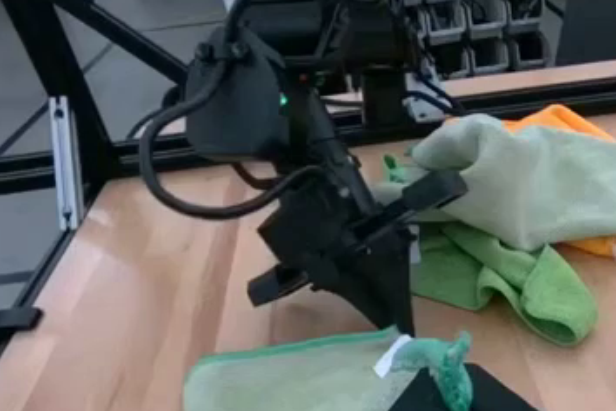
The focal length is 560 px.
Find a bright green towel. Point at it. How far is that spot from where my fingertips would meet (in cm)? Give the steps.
Where the fingertips would meet: at (446, 387), depth ≈ 10.9 cm
Bright green towel: at (468, 269), depth ≈ 47.5 cm
Ahead = object depth − fingertip depth = 47.5 − 10.9 = 36.6 cm
Right of the fingertips ≈ 5.4 cm
Down from the fingertips ≈ -3.8 cm
Distance = √(ahead² + right² + down²) = √(36.6² + 5.4² + (-3.8)²) = 37.2 cm
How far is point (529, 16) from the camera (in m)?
2.19
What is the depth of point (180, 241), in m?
0.57
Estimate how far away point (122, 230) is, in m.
0.60
